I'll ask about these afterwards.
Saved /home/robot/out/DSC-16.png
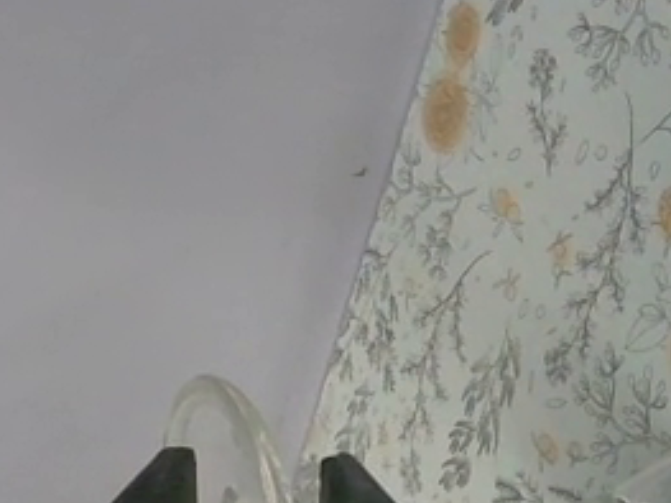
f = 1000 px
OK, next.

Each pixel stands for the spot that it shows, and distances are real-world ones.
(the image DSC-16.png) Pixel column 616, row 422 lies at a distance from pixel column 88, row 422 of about 0.340 m.
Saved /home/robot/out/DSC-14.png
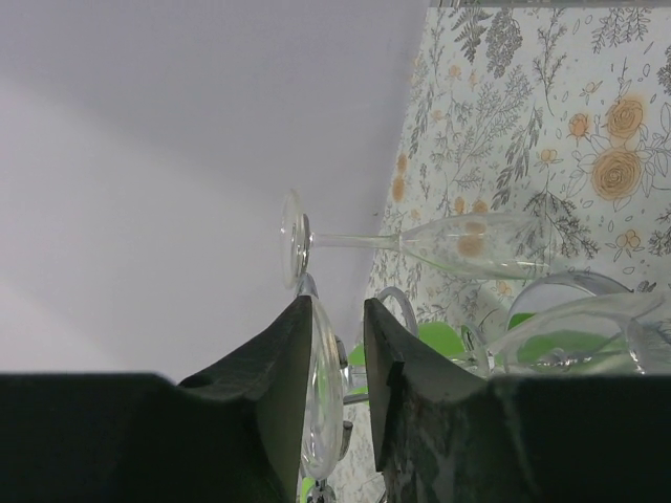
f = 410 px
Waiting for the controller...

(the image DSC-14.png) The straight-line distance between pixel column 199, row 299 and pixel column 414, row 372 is 0.671 m.
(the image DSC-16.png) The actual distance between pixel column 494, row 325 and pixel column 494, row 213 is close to 0.055 m.
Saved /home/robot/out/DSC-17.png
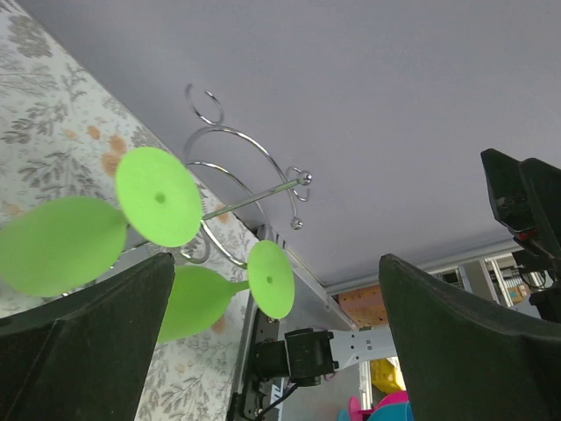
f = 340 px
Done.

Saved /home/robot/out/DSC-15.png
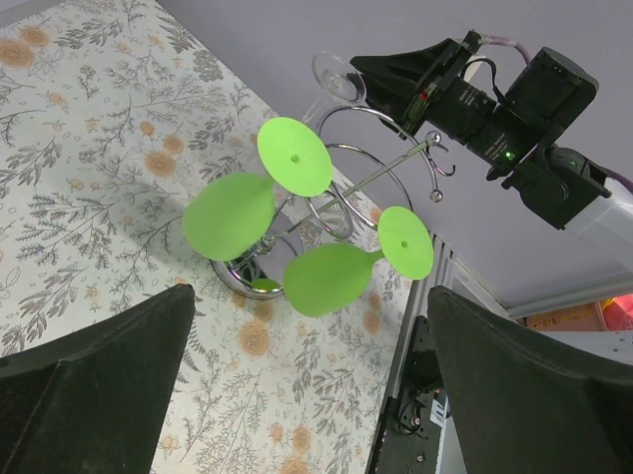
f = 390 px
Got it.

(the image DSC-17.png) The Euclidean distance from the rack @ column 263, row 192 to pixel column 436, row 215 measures 0.562 m.
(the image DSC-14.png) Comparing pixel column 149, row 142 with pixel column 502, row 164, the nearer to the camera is pixel column 502, row 164.
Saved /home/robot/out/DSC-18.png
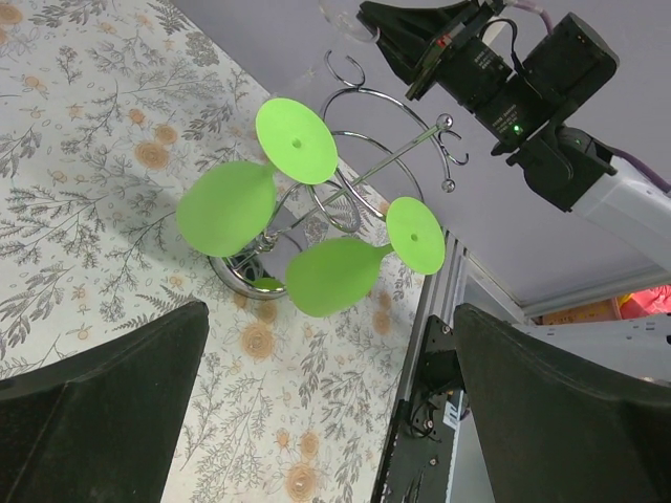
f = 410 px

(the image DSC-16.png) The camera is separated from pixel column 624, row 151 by 0.418 m.
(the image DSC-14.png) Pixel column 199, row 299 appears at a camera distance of 0.699 m.
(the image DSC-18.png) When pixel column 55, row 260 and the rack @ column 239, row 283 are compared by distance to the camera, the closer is pixel column 55, row 260.
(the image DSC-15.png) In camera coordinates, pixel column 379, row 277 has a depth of 0.700 m.
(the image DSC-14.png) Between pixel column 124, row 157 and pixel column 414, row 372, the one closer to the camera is pixel column 414, row 372.
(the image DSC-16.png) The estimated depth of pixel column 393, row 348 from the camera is 0.578 m.
